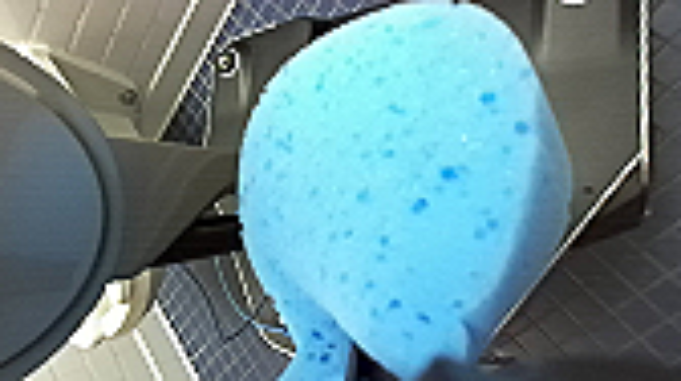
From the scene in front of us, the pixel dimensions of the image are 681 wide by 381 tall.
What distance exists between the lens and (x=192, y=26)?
3.659 feet

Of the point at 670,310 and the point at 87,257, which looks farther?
the point at 670,310

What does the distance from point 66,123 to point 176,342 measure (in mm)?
1199

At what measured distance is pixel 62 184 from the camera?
13.2cm

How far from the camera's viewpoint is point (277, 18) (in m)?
0.946

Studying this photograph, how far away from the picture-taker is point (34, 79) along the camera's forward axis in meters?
0.131

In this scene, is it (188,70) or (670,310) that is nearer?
(670,310)

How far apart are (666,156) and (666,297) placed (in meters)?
0.220

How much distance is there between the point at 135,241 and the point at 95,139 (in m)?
0.071

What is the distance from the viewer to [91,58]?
100.0cm

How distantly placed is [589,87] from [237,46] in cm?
54.7

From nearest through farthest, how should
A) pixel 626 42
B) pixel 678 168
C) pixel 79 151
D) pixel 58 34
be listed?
pixel 79 151, pixel 626 42, pixel 678 168, pixel 58 34

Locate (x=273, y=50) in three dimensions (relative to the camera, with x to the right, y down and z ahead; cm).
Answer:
(-9.9, -24.9, 61.5)

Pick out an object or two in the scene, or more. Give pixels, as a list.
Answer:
- sponge (407, 192)

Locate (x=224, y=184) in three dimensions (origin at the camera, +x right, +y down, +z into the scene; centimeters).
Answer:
(-7.4, -0.6, 24.6)

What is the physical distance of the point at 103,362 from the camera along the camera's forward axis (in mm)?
1057

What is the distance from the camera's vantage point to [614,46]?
0.365 meters

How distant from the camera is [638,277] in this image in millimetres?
557
